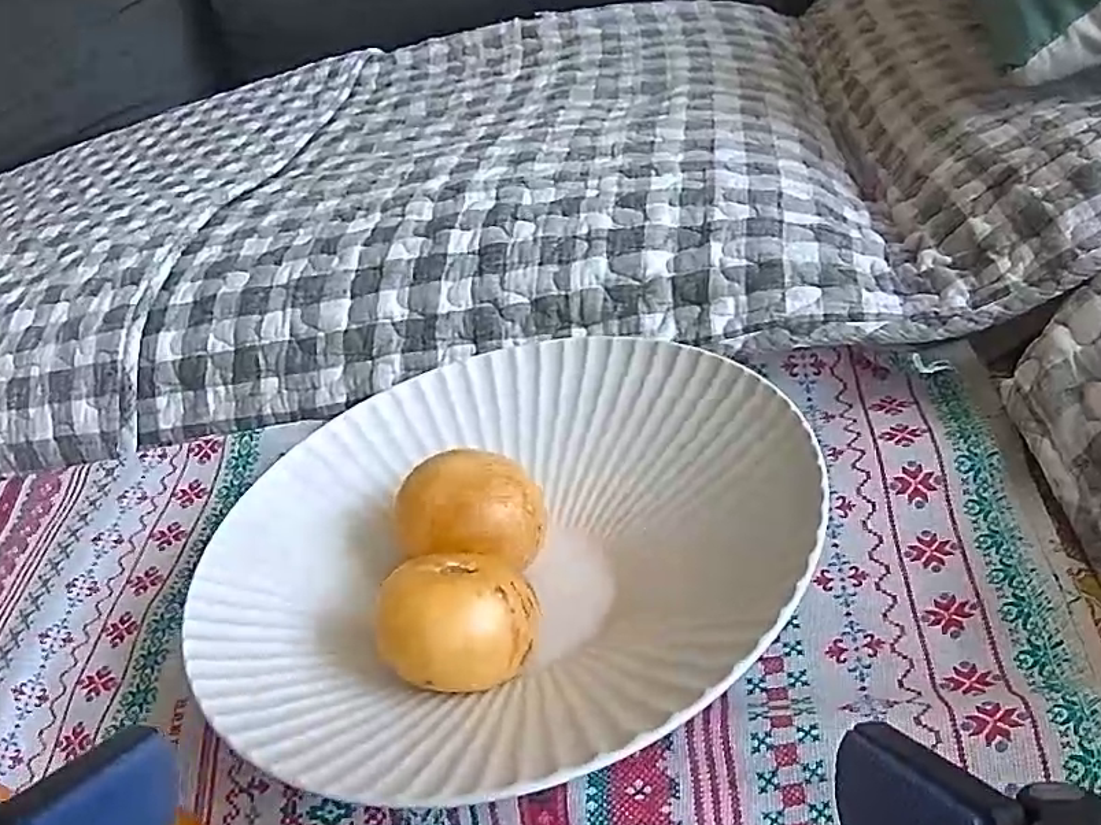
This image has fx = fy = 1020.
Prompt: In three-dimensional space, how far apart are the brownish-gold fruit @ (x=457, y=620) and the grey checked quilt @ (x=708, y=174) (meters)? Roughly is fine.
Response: ~0.27 m

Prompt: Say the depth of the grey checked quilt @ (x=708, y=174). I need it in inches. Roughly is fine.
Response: ~18 in

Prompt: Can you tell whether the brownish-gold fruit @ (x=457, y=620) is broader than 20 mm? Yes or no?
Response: yes

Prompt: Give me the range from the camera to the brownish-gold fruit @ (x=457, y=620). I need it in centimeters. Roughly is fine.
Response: ~29 cm

